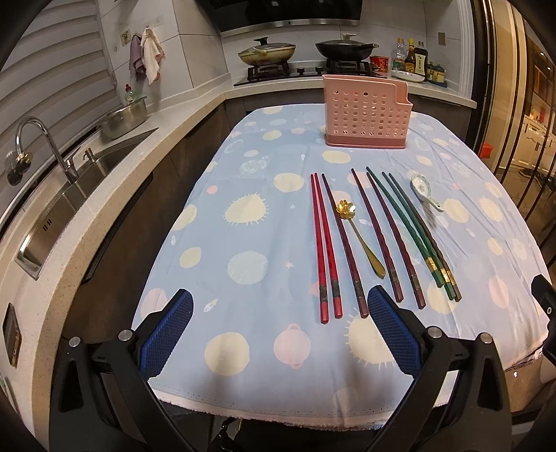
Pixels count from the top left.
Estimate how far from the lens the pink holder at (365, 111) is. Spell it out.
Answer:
Thirty-four centimetres.
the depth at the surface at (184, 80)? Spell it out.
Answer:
Seventy-six centimetres.
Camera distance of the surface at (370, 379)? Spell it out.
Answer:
Fourteen centimetres.
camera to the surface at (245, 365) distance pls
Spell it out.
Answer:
Seventeen centimetres.
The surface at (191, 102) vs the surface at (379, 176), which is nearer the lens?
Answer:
The surface at (379, 176).
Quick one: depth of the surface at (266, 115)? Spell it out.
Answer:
Fifty-eight centimetres.
